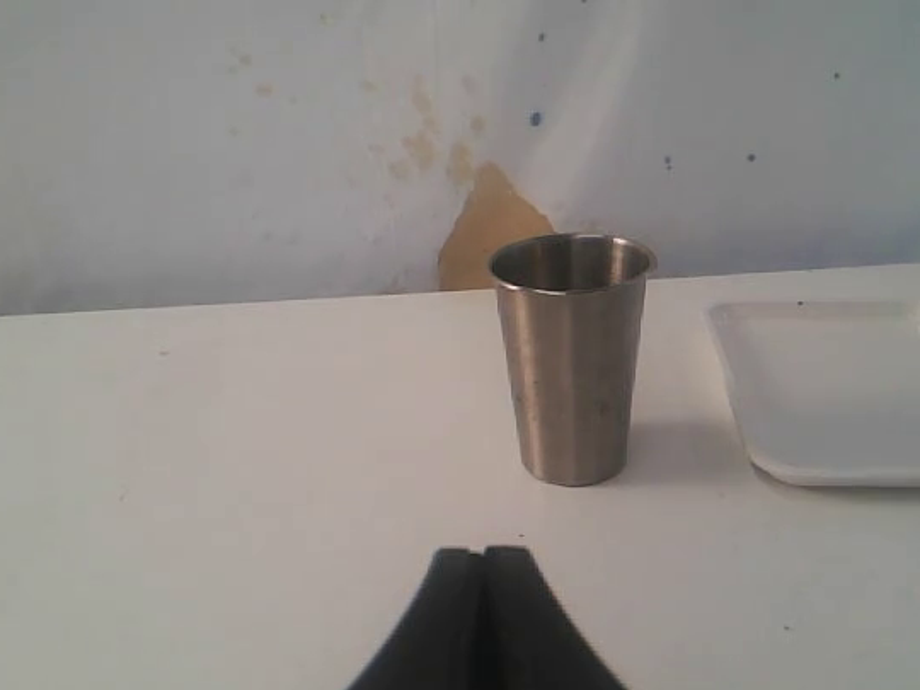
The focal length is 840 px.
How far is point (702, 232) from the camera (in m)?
0.761
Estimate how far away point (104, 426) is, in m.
0.562
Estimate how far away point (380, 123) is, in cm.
71.6
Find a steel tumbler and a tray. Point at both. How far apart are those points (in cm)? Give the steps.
Steel tumbler: pixel (571, 358), depth ≈ 42.3 cm
Tray: pixel (852, 396), depth ≈ 53.9 cm
Offset in the image plane ≈ 19.5 cm
Depth offset = 53.9 - 42.3 = 11.6 cm
Straight-line distance = √(offset in the image plane² + depth offset²) = √(19.5² + 11.6²) = 22.7 cm
